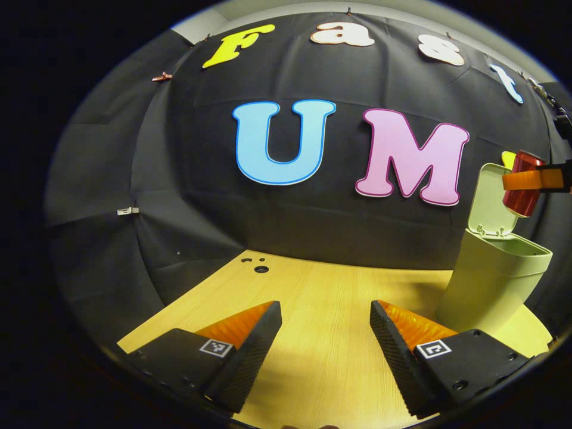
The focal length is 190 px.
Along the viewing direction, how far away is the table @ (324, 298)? 48.7 centimetres
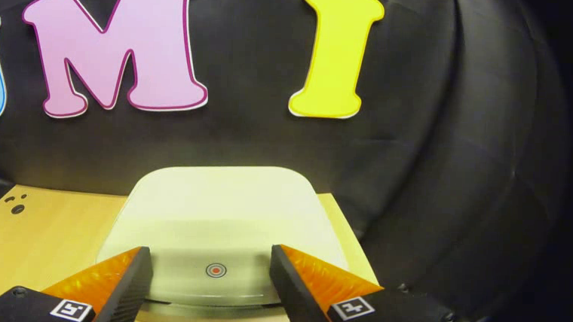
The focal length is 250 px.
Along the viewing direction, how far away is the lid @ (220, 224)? 19.8 centimetres
